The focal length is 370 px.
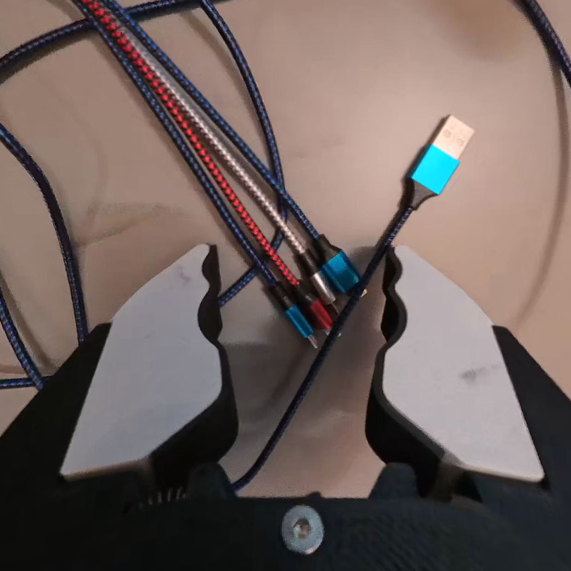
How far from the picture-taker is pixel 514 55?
0.422 feet

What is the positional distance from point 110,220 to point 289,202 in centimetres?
6.9

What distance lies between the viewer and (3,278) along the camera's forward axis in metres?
0.151

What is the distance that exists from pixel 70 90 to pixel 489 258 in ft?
0.563

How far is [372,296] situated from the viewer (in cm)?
15.1

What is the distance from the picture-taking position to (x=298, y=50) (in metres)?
0.130

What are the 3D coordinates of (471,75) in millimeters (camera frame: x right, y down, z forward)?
(70, -78, 131)

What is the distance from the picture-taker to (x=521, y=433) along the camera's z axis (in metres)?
0.066

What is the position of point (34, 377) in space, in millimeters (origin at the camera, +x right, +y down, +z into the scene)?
(-98, 36, 153)

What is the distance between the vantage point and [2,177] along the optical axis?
0.464 ft

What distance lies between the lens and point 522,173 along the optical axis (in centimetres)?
13.9

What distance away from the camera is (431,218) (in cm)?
14.4

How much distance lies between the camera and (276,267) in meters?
0.148

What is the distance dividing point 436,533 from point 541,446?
2.8cm

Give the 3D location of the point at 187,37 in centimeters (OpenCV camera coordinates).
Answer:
(-3.4, -8.8, 12.9)
